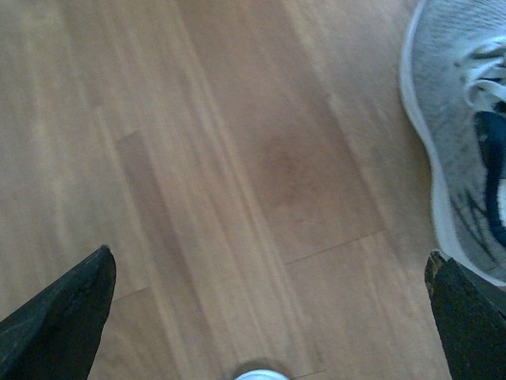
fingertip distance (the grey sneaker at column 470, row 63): 25 centimeters
